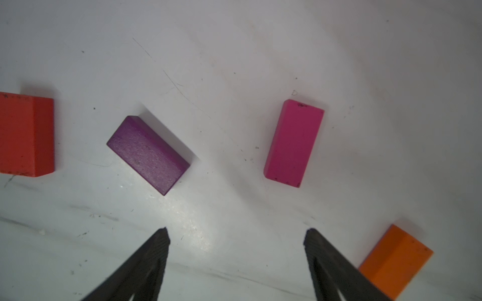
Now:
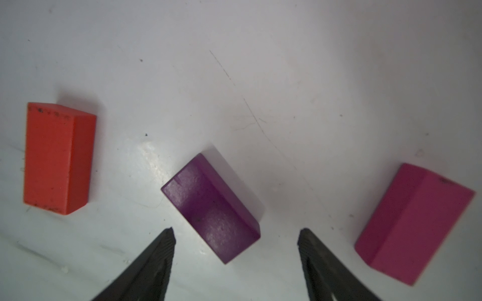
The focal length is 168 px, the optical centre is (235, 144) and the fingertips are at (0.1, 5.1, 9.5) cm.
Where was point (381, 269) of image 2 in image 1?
[275, 178]
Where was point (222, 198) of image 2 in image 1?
[153, 143]
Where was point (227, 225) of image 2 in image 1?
[160, 163]
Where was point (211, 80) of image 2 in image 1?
[137, 59]
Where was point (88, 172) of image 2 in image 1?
[52, 145]
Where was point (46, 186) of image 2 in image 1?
[16, 156]
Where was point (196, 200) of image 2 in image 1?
[134, 147]
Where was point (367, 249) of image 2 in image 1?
[266, 168]
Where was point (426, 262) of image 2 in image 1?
[304, 167]
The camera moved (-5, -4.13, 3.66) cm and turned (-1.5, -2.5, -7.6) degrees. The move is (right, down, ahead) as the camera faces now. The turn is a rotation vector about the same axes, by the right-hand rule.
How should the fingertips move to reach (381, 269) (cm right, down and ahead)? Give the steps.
In image 1: (275, 178)
Lens distortion: small
Corrected for the turn = (275, 178) rotated by (1.5, 2.5, 7.6) degrees = (278, 179)
Parallax in x = 278 − 381 = -103 px
Pixels from centre = 278 − 235 = 43 px
Depth = (focal length × move right − pixels from centre × move ahead) / parallax = (168 × (-5) − 43 × 3.66) / (-103) = (-840 − 157.38) / (-103) = -997.38 / (-103) = 9.7 cm
Right of the camera ≈ 8.4 cm
Down from the camera ≈ 6.7 cm
Offset = (right, down, depth) − fingertips = (8.4, 6.7, 9.7) − (0.1, 5.1, 9.5) = (8.3, 1.6, 0.2) cm
Between the fingers? no
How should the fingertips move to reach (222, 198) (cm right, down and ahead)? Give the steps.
In image 1: (153, 143)
Lens distortion: small
Corrected for the turn = (153, 143) rotated by (1.5, 2.5, 7.6) degrees = (163, 129)
Parallax in y = 129 − 198 = -69 px
Pixels from centre = 129 − 144 = -15 px
Depth = (focal length × move down − pixels from centre × move ahead) / parallax = (168 × (-4.13) − (-15) × 3.66) / (-69) = (-693.84 − (-54.9)) / (-69) = -638.94 / (-69) = 9.3 cm
Right of the camera ≈ -0.7 cm
Down from the camera ≈ 2.7 cm
Offset = (right, down, depth) − fingertips = (-0.7, 2.7, 9.3) − (0.1, 5.1, 9.5) = (-0.8, -2.4, -0.2) cm
Between the fingers? no
